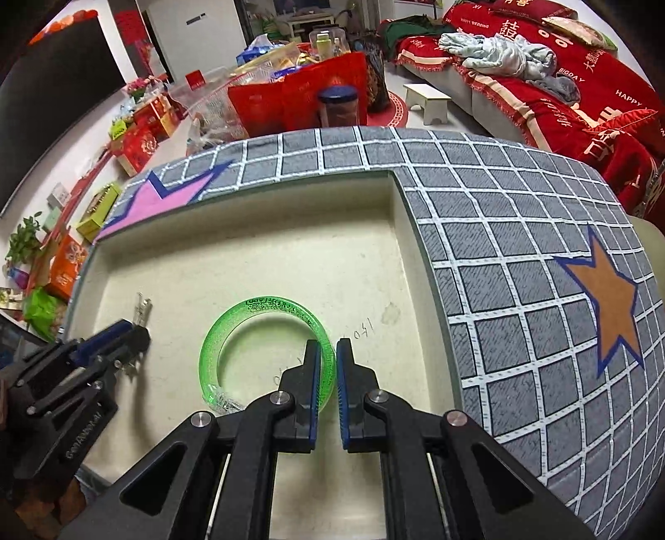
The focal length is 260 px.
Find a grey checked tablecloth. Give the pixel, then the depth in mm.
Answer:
(520, 249), 157 mm

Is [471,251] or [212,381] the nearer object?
[212,381]

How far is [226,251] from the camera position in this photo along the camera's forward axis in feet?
0.605

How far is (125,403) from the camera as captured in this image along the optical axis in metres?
0.133

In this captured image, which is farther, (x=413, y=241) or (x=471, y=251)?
(x=471, y=251)

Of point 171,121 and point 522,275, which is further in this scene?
point 171,121

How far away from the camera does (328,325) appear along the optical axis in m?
0.148

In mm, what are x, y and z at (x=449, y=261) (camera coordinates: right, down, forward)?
(85, -15, 160)

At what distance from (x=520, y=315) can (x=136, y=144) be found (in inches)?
93.09

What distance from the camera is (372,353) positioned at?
137 mm

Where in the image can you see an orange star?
[611,295]

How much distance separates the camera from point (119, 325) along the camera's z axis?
135 mm

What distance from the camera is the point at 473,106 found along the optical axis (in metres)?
0.941

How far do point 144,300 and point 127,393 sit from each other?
0.079m

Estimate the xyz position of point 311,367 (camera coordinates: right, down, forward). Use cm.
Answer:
(-0.5, 3.2, 9.4)

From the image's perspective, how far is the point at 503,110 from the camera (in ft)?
2.281

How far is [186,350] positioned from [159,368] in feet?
0.090

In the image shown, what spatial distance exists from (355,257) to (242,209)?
0.296 ft

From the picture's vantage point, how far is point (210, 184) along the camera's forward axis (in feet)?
0.804

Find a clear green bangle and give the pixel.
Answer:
[232, 328]
